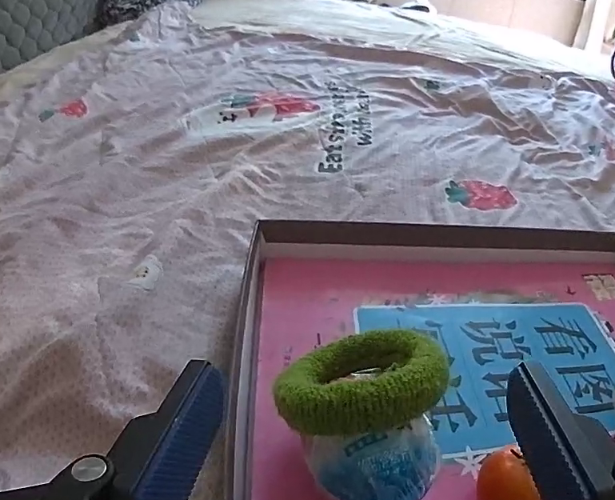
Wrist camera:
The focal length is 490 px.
The camera sees the surface at (393,316) at a depth of 299 mm.
The camera sees the shallow grey box at (441,242) at a depth of 345 mm.
The camera sees the surface at (513,36) at a depth of 1383 mm.
The camera sees the surface at (252,153) at a depth of 465 mm.
The camera sees the surface at (513,54) at a depth of 1036 mm.
The camera sees the surface at (553,394) at a depth of 93 mm.
